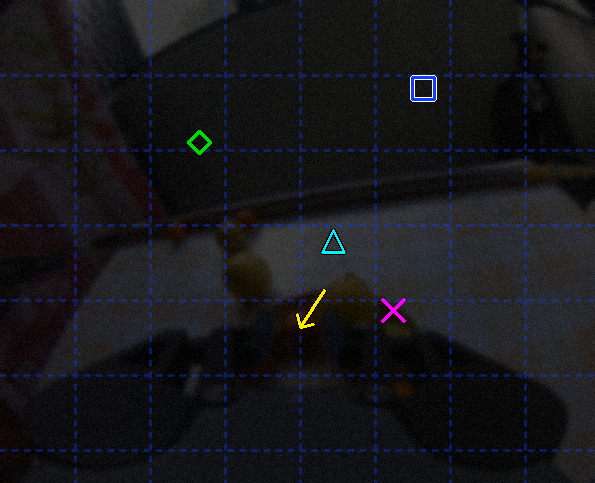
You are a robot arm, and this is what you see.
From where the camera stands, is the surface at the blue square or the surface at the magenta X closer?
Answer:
The surface at the magenta X
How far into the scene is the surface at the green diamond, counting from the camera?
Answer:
146.4 cm
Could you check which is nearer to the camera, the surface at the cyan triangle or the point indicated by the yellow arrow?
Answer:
The point indicated by the yellow arrow
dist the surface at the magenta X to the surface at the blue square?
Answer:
127.6 cm
